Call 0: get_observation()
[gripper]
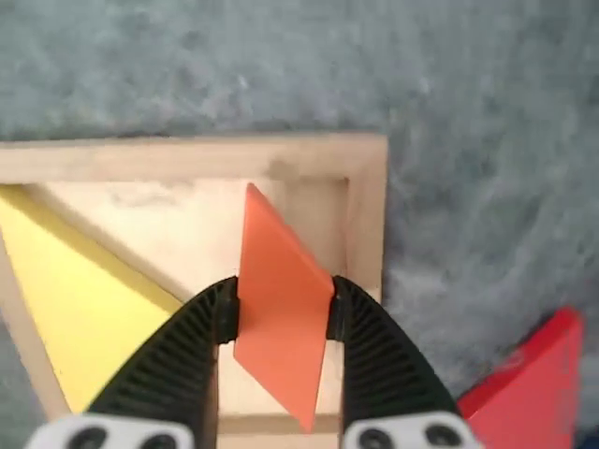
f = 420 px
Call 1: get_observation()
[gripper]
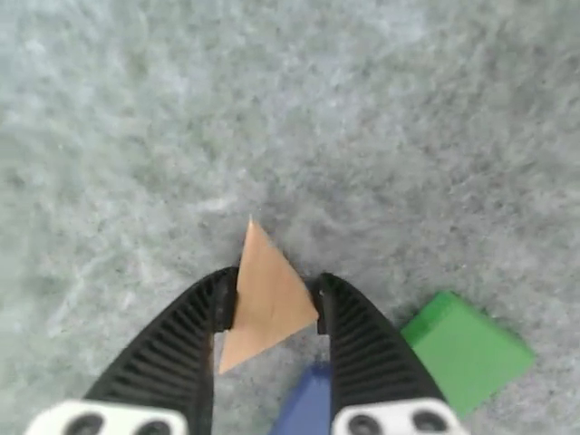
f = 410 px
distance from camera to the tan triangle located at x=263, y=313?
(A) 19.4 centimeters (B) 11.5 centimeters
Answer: (B) 11.5 centimeters
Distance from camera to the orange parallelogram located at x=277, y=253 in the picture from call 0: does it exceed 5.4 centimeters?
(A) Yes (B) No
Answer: (A) Yes
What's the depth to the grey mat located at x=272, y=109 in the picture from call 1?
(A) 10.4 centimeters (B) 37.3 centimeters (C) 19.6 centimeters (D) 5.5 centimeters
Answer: (A) 10.4 centimeters
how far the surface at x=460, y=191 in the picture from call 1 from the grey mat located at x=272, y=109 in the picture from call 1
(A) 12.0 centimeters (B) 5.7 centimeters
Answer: (B) 5.7 centimeters
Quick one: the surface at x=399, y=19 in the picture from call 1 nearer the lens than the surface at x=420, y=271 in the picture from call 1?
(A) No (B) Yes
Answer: (B) Yes
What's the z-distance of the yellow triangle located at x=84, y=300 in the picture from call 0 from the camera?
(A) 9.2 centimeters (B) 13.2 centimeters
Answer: (B) 13.2 centimeters
